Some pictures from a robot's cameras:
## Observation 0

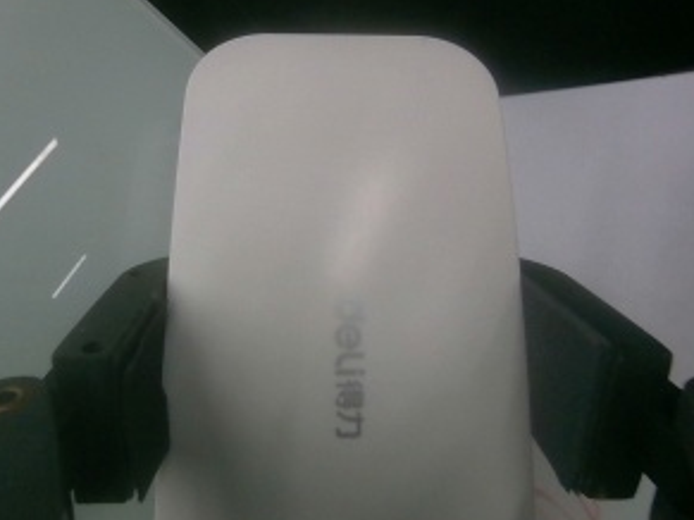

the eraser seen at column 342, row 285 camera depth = 86 millimetres
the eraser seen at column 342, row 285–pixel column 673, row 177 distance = 331 millimetres
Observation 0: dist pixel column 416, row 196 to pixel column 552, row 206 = 310 millimetres
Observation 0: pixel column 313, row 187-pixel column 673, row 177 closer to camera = pixel column 313, row 187
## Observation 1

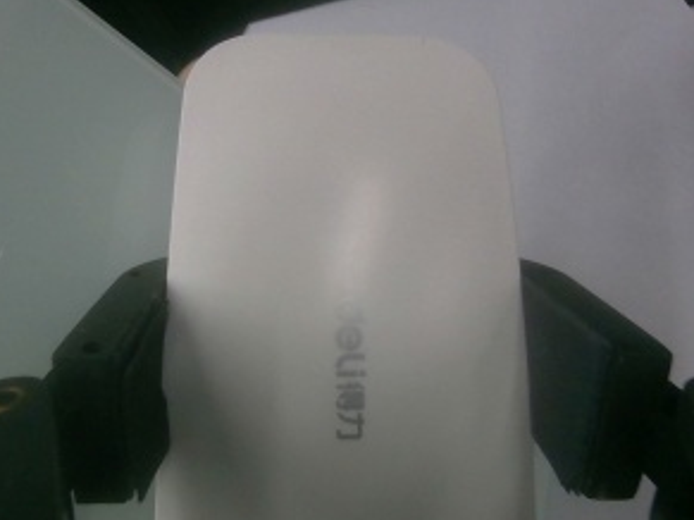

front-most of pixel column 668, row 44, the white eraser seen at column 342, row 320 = the white eraser seen at column 342, row 320
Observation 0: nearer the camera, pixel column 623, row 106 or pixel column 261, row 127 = pixel column 261, row 127
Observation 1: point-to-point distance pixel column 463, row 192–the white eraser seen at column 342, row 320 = 31 millimetres
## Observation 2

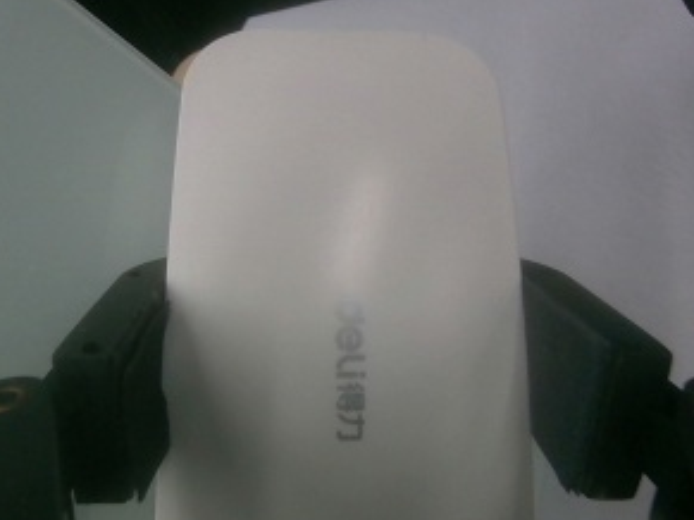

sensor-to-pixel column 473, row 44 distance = 337 millimetres
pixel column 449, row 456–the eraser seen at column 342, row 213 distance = 43 millimetres
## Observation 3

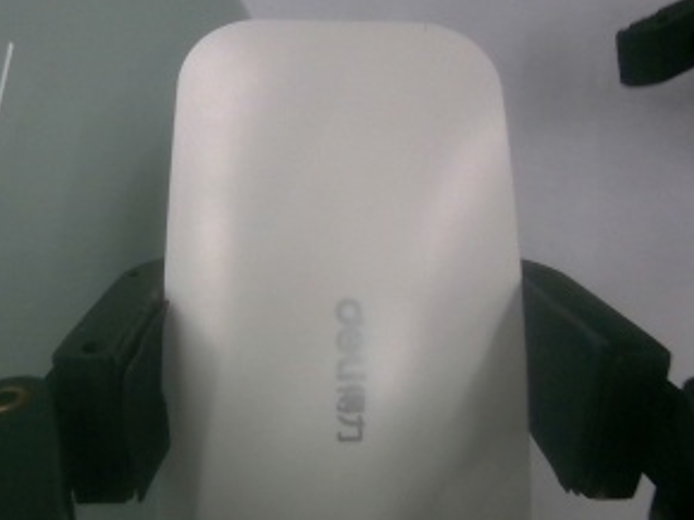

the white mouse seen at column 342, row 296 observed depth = 85 millimetres
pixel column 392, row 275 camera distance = 87 millimetres
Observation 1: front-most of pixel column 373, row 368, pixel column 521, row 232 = pixel column 373, row 368
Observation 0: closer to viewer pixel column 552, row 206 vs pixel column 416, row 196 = pixel column 416, row 196
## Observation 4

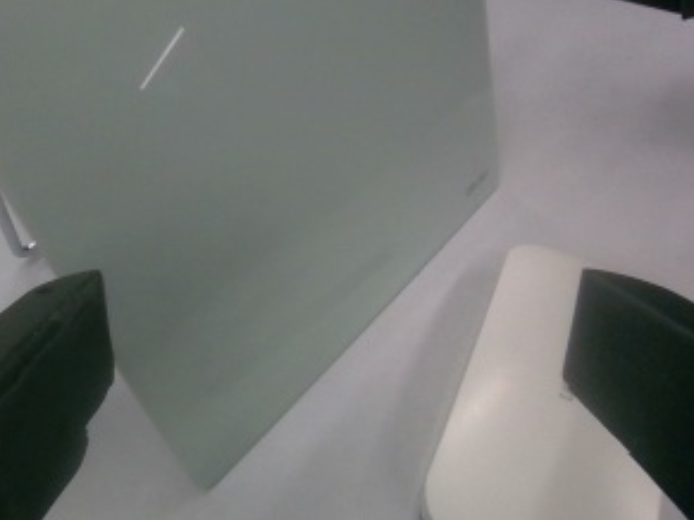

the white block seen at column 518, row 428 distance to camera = 200 millimetres
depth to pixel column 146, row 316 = 140 millimetres
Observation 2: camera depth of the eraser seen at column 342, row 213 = 89 millimetres
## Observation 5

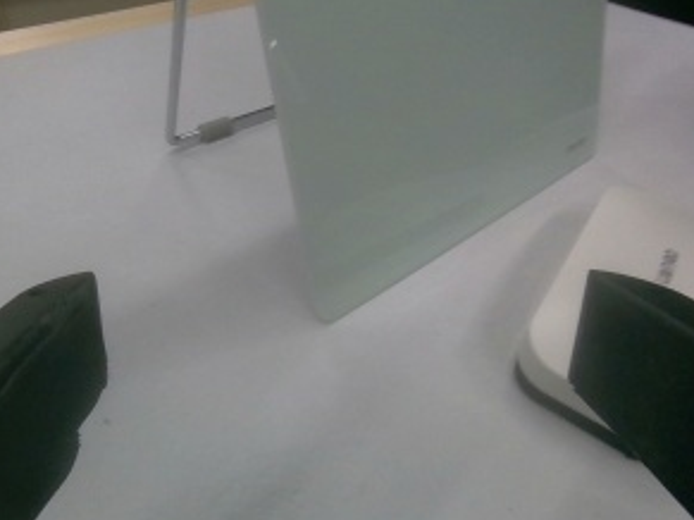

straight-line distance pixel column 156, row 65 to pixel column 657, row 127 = 351 millimetres
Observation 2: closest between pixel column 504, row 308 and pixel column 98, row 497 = pixel column 98, row 497
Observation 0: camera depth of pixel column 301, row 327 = 84 millimetres
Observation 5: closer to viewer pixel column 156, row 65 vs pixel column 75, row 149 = pixel column 75, row 149
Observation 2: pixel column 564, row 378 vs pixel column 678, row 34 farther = pixel column 678, row 34
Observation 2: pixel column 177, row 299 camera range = 85 millimetres
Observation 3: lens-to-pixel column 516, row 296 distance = 89 millimetres
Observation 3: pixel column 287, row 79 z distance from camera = 90 millimetres
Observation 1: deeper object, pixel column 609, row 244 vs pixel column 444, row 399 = pixel column 609, row 244
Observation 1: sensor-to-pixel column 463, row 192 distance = 93 millimetres
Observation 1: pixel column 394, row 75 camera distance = 98 millimetres
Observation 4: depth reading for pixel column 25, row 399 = 61 millimetres
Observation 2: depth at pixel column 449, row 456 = 84 millimetres
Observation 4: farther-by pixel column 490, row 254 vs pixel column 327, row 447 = 72 millimetres
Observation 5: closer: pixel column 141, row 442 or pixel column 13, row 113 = pixel column 141, row 442
